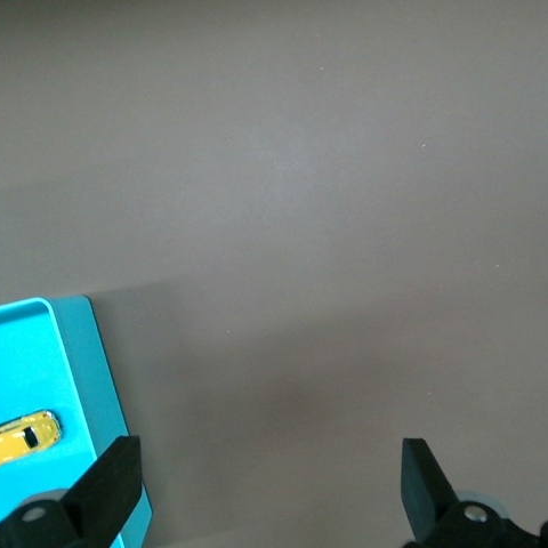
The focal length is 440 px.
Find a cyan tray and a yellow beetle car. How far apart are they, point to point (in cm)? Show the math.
Cyan tray: pixel (0, 355), depth ≈ 54.2 cm
Yellow beetle car: pixel (13, 441), depth ≈ 51.8 cm
Difference in the image plane ≈ 10.2 cm
Depth difference = 54.2 - 51.8 = 2.4 cm
Distance = √(difference in the image plane² + depth difference²) = √(10.2² + 2.4²) = 10.5 cm
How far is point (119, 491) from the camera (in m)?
0.132
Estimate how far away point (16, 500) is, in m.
0.563
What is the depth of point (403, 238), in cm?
54.0
